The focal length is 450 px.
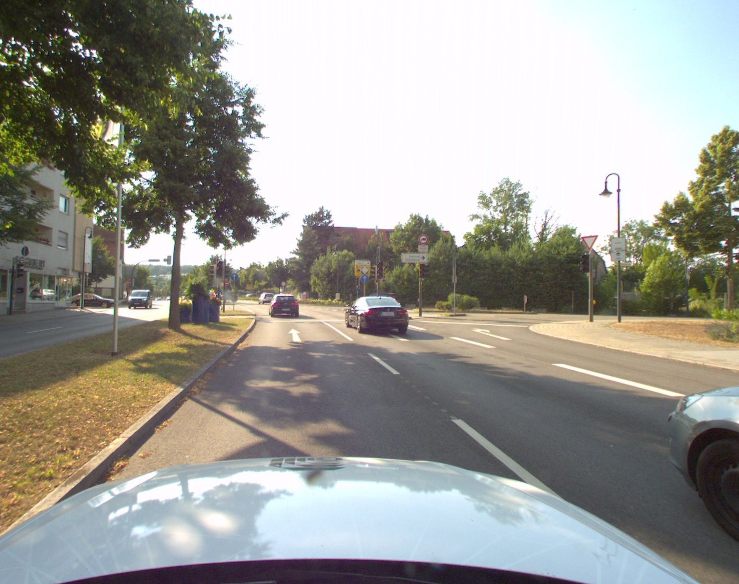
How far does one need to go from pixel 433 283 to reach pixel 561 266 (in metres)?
11.5

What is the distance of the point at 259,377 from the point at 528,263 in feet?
130

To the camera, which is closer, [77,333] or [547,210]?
[77,333]

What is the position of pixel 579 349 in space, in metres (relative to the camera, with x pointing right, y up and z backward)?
(5.40, -1.50, -12.85)

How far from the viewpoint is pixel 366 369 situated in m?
8.85

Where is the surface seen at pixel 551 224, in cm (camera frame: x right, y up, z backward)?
(2772, 1042, -7542)

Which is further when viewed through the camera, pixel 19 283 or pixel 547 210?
pixel 547 210

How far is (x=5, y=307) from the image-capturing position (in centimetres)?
2405

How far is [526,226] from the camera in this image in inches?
2999

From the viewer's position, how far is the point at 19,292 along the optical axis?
1020 inches

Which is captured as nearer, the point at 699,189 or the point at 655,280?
the point at 699,189

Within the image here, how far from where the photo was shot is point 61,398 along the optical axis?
5416mm

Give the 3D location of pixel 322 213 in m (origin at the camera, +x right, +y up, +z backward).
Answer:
(-8.68, 13.60, -77.63)

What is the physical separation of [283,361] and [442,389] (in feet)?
13.3

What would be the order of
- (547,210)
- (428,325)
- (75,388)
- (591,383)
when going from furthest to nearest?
(547,210) → (428,325) → (591,383) → (75,388)

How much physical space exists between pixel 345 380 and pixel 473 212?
68769mm

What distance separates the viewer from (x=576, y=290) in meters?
42.8

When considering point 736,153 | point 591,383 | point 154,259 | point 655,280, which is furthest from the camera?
point 154,259

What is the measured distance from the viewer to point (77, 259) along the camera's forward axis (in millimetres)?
33105

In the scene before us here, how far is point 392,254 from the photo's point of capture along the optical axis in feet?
234

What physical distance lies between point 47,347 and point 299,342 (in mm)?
7271

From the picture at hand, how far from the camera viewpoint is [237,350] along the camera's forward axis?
1161cm

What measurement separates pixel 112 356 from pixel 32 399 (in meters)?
4.92
